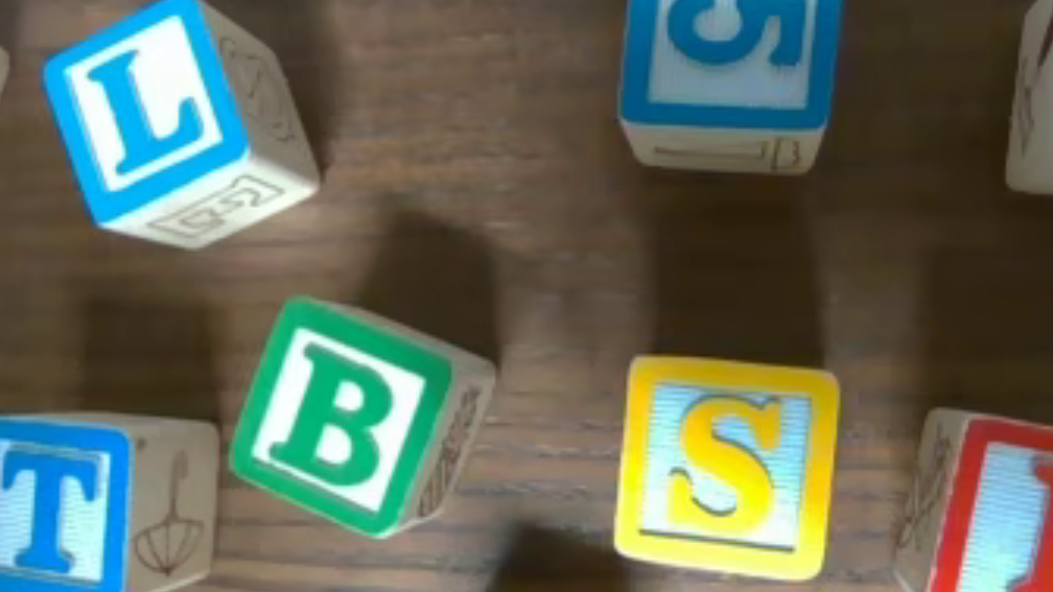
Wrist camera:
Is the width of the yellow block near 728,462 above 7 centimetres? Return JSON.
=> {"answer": false}
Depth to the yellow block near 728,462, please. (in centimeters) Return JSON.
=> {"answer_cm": 14.7}
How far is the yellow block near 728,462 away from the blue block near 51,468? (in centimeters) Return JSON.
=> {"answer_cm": 11.0}
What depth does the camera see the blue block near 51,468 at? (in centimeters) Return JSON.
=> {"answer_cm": 16.8}
